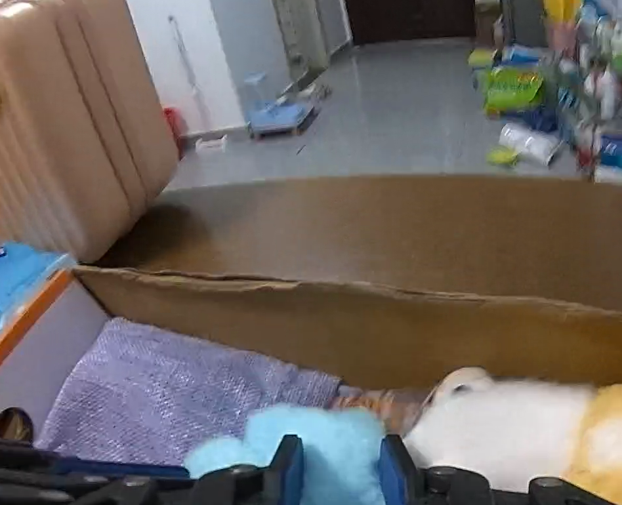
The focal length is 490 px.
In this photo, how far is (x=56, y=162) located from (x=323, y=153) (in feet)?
7.061

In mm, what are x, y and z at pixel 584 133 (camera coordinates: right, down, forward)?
(1081, -524, 1718)

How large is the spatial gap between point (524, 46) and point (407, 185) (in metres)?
2.611

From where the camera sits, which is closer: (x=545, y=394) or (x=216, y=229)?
(x=545, y=394)

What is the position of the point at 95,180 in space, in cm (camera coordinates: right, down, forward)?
(-16.7, -6.1, 35.3)

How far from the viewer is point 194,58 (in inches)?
99.54

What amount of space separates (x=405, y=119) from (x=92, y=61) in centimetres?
242.0

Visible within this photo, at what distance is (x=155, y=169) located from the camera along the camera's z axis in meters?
0.419

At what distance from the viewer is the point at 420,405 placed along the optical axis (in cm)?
17.8

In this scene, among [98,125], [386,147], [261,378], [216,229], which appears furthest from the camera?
[386,147]

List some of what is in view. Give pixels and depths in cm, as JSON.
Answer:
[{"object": "blue plush toy", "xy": [332, 492], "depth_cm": 12.0}, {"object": "white-and-yellow plush", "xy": [588, 439], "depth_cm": 12.4}]

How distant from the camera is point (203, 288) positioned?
220 mm

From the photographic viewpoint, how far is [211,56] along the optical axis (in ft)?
8.219

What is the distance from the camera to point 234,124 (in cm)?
274.1

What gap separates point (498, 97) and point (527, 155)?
0.554 metres

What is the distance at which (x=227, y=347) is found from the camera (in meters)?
0.227

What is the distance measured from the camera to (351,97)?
3090 millimetres

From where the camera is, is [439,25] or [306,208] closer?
[306,208]
